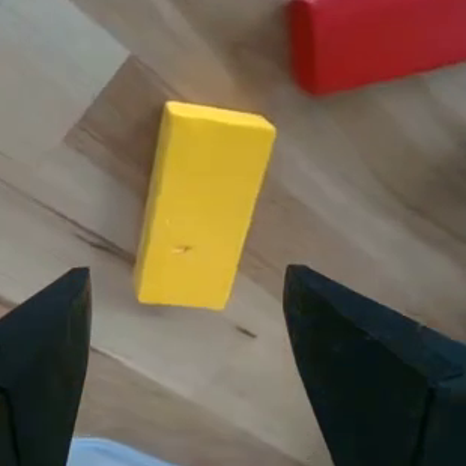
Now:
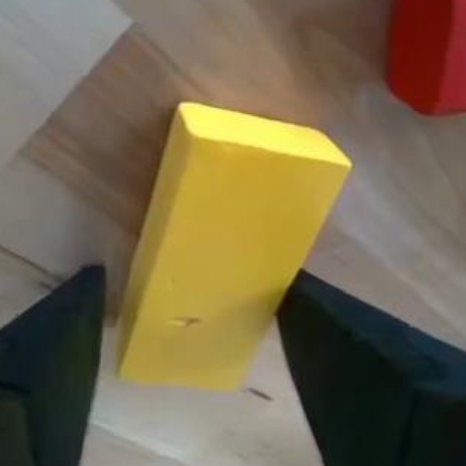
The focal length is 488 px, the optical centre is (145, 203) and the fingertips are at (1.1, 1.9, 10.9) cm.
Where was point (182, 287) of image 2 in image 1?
[176, 223]
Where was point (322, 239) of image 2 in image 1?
[268, 189]
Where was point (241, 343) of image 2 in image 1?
[220, 264]
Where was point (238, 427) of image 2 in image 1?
[230, 363]
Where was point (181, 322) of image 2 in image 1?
[179, 250]
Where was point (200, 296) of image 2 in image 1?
[190, 229]
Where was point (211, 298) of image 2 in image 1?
[198, 230]
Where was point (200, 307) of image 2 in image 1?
[191, 237]
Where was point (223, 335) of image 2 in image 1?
[208, 261]
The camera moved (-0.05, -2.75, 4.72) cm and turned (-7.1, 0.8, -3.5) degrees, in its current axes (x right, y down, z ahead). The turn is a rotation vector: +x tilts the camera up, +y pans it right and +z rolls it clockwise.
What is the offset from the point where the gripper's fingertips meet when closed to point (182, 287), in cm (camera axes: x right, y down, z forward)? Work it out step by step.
Match in image 1: (176, 223)
Lens distortion: small
Without the rotation = (176, 223) rotated by (7.1, -0.8, 3.5) degrees = (170, 164)
Shift in y = 164 − 287 = -123 px
Pixels from centre = 164 − 203 = -39 px
Depth = (focal length × move down − pixels from centre × move ahead) ÷ shift = (488 × (-2.75) − (-39) × 4.72) ÷ (-123) = (-1342 − (-184.08)) ÷ (-123) = -1157.92 ÷ (-123) = 9.4 cm
Right of the camera = (x − centre x) × depth ÷ focal length = (182 − 145) × 9.4 ÷ 488 = 0.7 cm
Down from the camera = (y − centre y) × depth ÷ focal length = (287 − 203) × 9.4 ÷ 488 = 1.6 cm
From the fingertips = (right, down, depth) − fingertips = (0.7, 1.6, 9.4) − (1.1, 1.9, 10.9) = (-0.4, -0.3, -1.5) cm
Would the fingertips close on that exact spot? yes
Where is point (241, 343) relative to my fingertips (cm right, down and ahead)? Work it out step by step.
Match in image 1: (220, 264)
Lens distortion: small
Without the rotation = (220, 264) rotated by (7.1, -0.8, 3.5) degrees = (210, 207)
Shift in y = 207 − 343 = -136 px
Pixels from centre = 207 − 203 = 4 px
Depth = (focal length × move down − pixels from centre × move ahead) ÷ shift = (488 × (-2.75) − 4 × 4.72) ÷ (-136) = (-1342 − 18.88) ÷ (-136) = -1360.88 ÷ (-136) = 10.0 cm
Right of the camera = (x − centre x) × depth ÷ focal length = (241 − 145) × 10.0 ÷ 488 = 2.0 cm
Down from the camera = (y − centre y) × depth ÷ focal length = (343 − 203) × 10.0 ÷ 488 = 2.9 cm
From the fingertips = (right, down, depth) − fingertips = (2.0, 2.9, 10.0) − (1.1, 1.9, 10.9) = (0.9, 1.0, -0.9) cm
Would the fingertips close on that exact spot? yes
